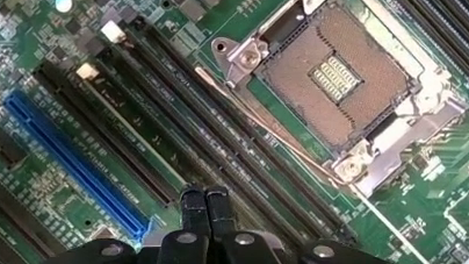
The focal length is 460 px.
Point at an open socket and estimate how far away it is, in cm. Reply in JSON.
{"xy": [336, 72], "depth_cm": 21.3}
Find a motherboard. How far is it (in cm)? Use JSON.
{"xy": [182, 4], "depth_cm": 20.9}
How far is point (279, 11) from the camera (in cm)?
20.4
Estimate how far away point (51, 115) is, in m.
0.22
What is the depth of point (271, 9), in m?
0.21
